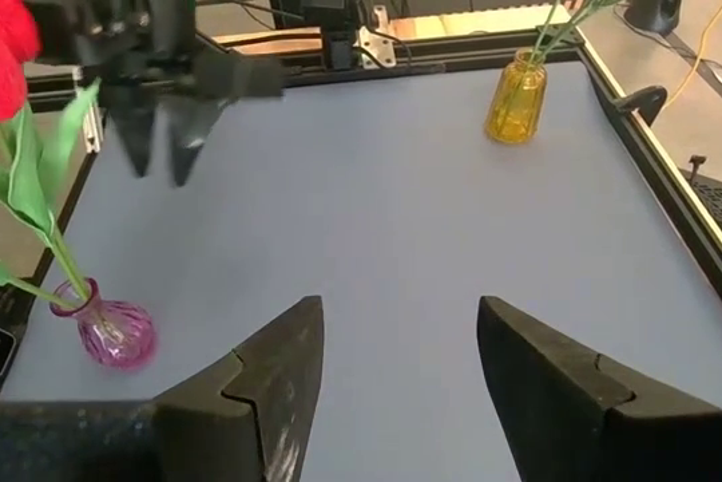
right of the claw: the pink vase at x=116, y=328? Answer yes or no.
No
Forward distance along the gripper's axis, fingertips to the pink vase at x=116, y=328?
The pink vase at x=116, y=328 is 0.235 metres ahead.
